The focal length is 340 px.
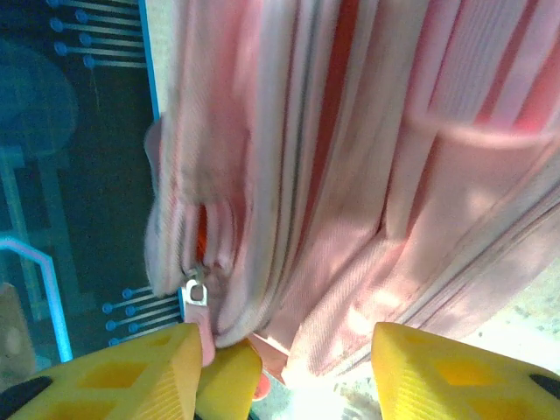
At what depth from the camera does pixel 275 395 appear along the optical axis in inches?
15.30

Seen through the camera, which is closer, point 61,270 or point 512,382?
point 512,382

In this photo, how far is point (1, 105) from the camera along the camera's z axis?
53.6cm

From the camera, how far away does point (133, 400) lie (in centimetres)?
5.8

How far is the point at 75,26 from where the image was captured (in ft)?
1.894

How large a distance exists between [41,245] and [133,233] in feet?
0.495

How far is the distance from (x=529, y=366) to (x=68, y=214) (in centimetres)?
68.7

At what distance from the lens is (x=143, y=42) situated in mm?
636

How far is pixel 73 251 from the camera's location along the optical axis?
0.614 metres

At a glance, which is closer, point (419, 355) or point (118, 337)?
point (419, 355)

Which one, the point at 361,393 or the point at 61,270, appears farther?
the point at 61,270

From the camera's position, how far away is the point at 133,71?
635 millimetres

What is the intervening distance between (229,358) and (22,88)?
620 millimetres

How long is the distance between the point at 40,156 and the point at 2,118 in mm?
74

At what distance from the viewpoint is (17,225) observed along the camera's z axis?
1.853 feet

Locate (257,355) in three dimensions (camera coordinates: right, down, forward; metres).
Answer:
(-0.011, 0.068, 0.163)

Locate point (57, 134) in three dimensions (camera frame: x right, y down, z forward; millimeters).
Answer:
(-383, -136, 580)
